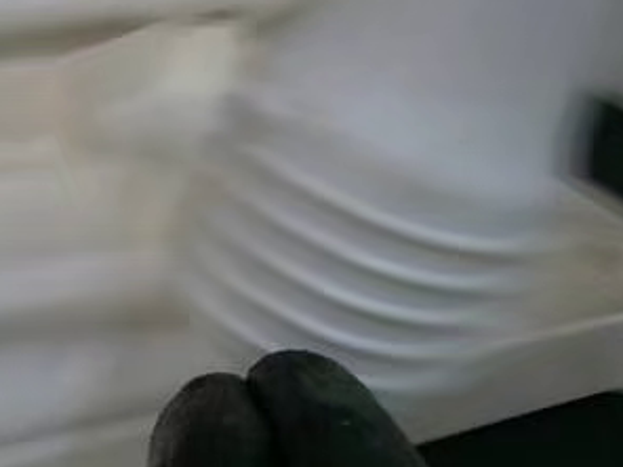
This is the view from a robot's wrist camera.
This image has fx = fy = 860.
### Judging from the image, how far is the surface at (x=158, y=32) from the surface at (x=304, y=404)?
About 13.9in

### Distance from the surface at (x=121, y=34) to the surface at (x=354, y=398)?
About 13.9in

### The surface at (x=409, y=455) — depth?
About 3.0in

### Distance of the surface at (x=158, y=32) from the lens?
About 16.0in

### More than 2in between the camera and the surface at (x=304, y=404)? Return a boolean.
True

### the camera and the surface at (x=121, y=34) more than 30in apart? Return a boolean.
False

